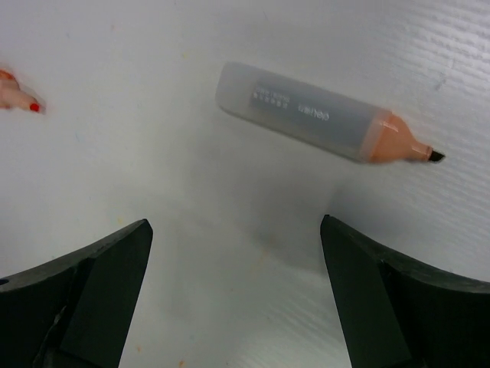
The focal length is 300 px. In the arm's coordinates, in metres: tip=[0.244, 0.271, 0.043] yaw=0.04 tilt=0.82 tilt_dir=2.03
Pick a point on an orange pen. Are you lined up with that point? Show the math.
Orange pen: pixel (16, 96)
Spot straight below the gripper: (249, 217)
Error right in the image: about -0.171 m
Error up in the image: about 0.075 m
Image right, in the arm's axes = (cos(yaw), sin(yaw)) = (cos(0.04), sin(0.04)) = (0.999, 0.040)
Image up, in the arm's axes = (-sin(yaw), cos(yaw)) = (-0.040, 0.999)
Move = error right * image right + error up * image up = -0.171 * (0.999, 0.040) + 0.075 * (-0.040, 0.999) = (-0.174, 0.068) m
New position = tip + move = (0.244, 0.271) + (-0.174, 0.068) = (0.070, 0.339) m
Length of the move = sqrt((-0.174)^2 + 0.068^2) = 0.187 m
Lined up (within 0.02 m)? 0.187 >= 0.02, so no
